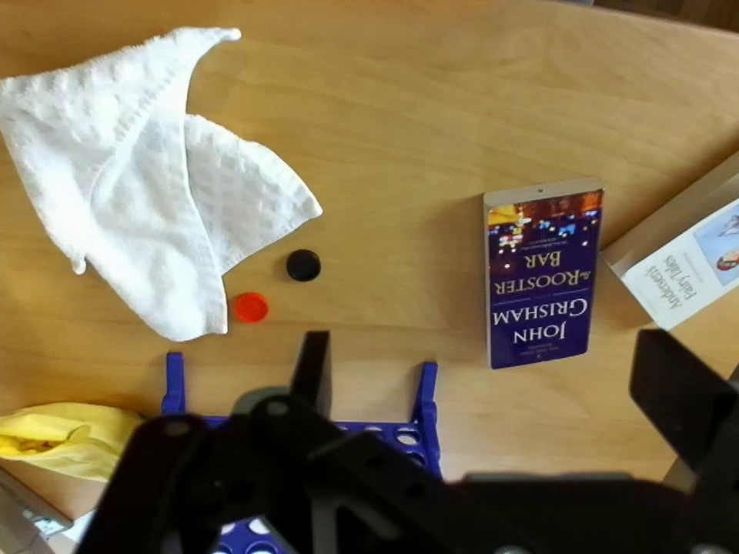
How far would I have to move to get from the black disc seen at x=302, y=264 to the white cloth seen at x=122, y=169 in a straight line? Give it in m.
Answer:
0.168 m
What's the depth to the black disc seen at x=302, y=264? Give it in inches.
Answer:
20.5 in
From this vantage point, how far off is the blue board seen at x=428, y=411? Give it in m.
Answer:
0.596 m
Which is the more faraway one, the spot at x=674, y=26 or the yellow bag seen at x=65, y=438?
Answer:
the yellow bag seen at x=65, y=438
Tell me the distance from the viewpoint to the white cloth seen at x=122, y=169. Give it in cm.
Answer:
44.4 cm
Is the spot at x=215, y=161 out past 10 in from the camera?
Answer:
yes
